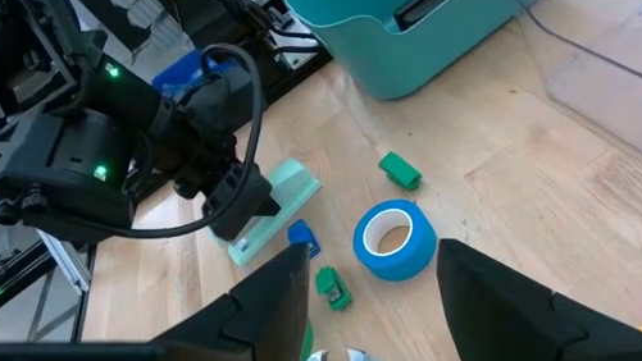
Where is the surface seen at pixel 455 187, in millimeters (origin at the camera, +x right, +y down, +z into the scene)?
(114, 6, 349)

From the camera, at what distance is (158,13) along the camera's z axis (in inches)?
98.66

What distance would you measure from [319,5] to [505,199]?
1.130ft

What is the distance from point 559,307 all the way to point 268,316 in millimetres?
48

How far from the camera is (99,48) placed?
29.4 cm

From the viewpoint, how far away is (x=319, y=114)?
0.525 meters

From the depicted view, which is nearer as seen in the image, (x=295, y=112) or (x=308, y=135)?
(x=308, y=135)

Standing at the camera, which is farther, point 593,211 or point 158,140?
point 158,140

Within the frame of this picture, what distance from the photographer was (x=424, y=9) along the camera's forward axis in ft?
1.562

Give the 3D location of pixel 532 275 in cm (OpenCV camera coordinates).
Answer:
(14.2, 6.4, 27.2)

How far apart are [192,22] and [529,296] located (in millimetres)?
519

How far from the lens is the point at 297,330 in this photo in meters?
0.089

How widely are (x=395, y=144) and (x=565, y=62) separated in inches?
6.66

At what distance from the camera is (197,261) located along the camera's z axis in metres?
0.473

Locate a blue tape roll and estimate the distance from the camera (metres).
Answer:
[394,241], 0.341 metres

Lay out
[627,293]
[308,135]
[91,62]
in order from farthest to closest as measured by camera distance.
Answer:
[308,135], [91,62], [627,293]

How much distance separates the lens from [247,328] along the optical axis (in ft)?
0.203

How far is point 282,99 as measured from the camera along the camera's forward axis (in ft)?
1.971
